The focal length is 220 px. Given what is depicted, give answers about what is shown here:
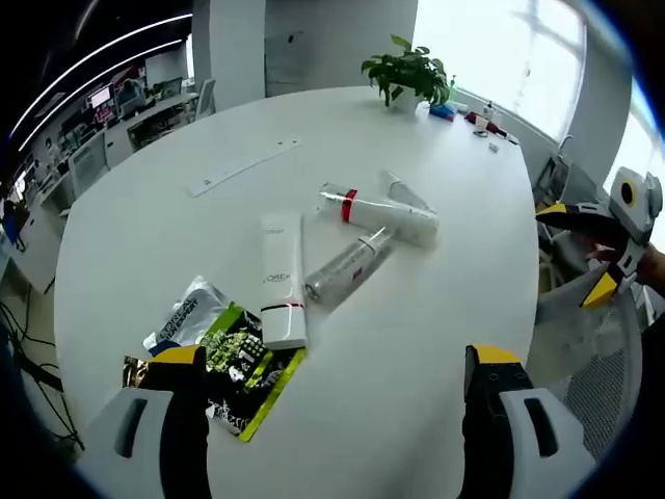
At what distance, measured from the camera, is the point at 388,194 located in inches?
13.94

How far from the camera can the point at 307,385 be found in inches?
6.86

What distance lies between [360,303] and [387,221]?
11.1cm

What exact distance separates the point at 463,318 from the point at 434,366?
7.3 centimetres

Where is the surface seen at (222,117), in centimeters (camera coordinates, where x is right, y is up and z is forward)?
(-44.2, 51.1, 65.8)

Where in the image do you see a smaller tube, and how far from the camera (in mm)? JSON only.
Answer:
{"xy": [401, 193], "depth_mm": 329}

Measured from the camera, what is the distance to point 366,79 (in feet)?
6.68

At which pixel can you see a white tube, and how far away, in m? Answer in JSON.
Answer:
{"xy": [282, 279], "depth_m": 0.213}

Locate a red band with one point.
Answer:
(348, 205)

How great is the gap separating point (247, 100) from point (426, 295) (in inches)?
122.37

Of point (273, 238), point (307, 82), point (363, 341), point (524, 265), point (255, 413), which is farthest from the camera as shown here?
point (307, 82)

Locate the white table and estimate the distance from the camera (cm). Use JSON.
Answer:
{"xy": [436, 343], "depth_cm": 20.5}

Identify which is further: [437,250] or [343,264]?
[437,250]

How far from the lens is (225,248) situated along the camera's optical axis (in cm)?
26.6

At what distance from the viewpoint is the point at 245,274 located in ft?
0.80

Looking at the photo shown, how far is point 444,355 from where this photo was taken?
196mm

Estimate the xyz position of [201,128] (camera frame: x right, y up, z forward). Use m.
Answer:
(-0.491, 0.438, 0.595)

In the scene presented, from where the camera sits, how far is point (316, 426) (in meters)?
0.15

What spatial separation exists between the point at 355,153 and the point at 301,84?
10.061ft

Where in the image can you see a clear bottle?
(343, 270)

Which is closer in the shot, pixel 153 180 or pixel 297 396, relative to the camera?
pixel 297 396

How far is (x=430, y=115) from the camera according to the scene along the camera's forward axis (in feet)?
2.77
